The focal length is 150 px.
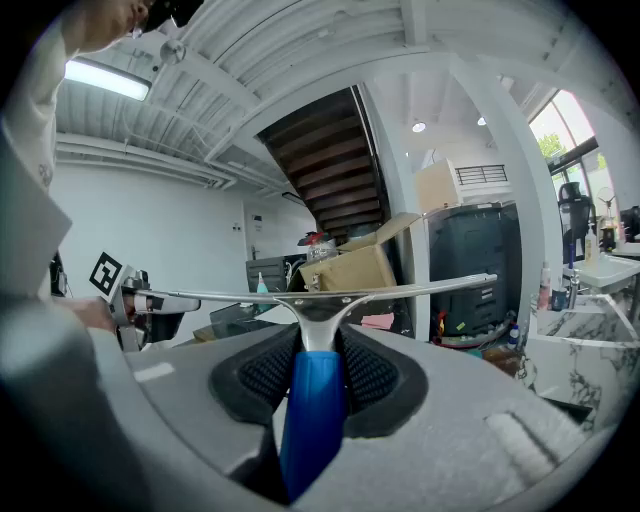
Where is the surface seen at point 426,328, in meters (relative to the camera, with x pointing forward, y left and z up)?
(0.856, -0.730, -0.523)

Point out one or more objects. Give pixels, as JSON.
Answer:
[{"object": "squeegee", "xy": [312, 411]}]

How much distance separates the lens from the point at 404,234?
1.186m

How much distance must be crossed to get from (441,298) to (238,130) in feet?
8.202

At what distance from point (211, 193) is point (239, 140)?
1146 millimetres

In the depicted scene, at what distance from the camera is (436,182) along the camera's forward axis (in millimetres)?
1641

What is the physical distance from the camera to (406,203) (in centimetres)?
88.5

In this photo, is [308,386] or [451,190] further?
[451,190]

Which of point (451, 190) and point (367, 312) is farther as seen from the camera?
point (451, 190)

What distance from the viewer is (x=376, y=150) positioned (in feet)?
5.961

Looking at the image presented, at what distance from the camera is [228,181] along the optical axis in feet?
6.973

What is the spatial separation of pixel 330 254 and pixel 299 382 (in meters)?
1.042

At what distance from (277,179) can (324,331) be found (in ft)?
10.016

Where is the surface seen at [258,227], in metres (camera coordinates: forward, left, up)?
(3.045, 1.321, 0.540)

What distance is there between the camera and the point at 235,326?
0.599 metres

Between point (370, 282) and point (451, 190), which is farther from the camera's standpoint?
point (451, 190)

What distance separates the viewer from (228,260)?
237.4cm

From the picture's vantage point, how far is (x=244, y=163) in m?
2.028
